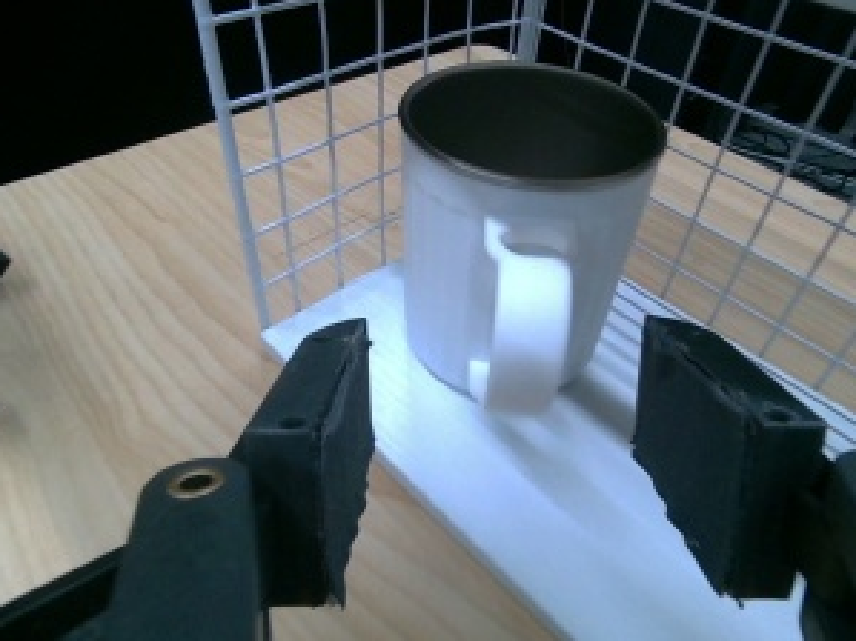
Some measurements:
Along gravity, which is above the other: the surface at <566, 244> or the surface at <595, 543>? The surface at <566, 244>
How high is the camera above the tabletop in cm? 20 centimeters
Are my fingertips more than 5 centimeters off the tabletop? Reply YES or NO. YES
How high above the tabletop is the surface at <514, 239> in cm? 9 centimeters
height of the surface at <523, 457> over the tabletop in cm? 0 centimeters
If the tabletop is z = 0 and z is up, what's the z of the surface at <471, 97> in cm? 10 centimeters
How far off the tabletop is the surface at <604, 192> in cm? 10 centimeters
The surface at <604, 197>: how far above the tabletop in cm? 10 centimeters
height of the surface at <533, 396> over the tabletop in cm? 6 centimeters
